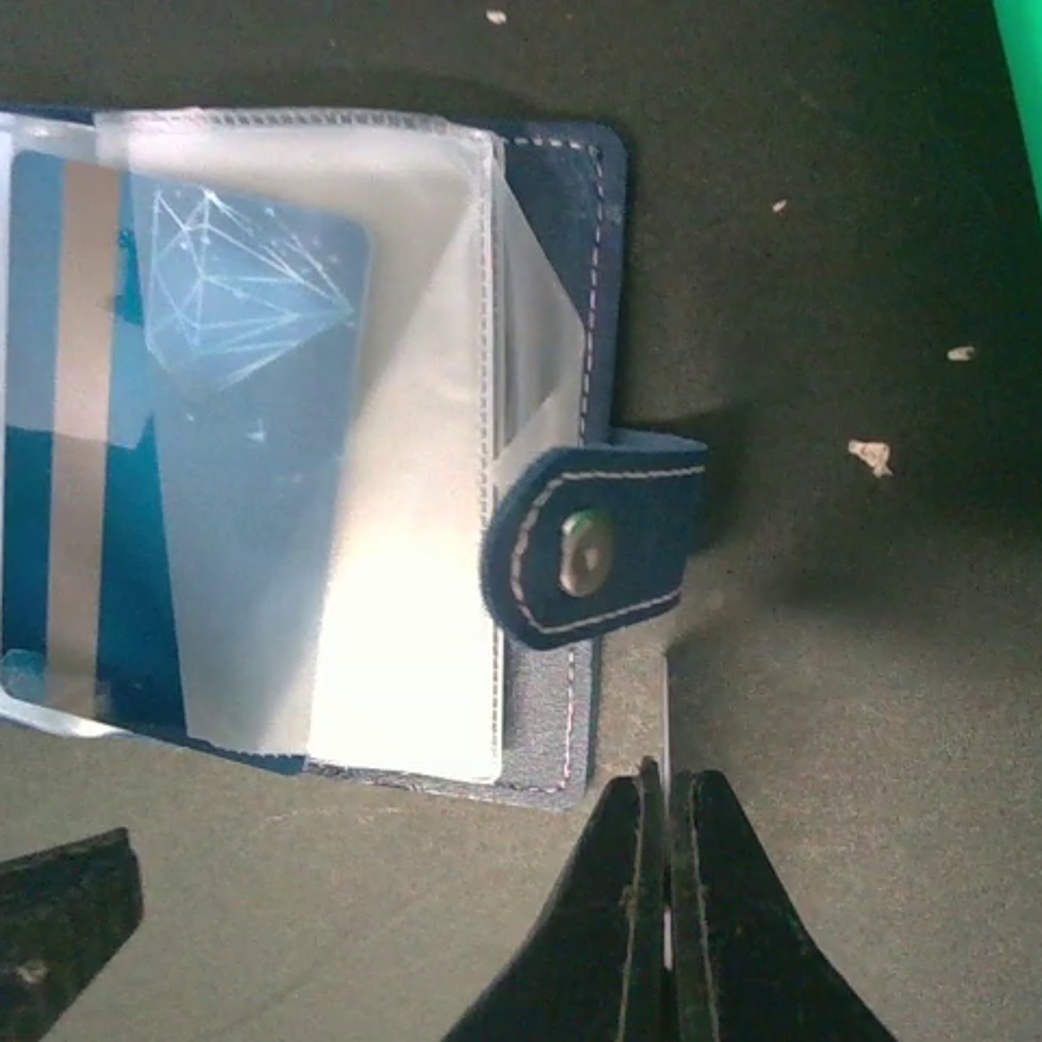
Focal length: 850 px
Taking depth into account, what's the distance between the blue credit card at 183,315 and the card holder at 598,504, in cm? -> 7.2 cm
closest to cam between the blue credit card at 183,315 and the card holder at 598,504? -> the card holder
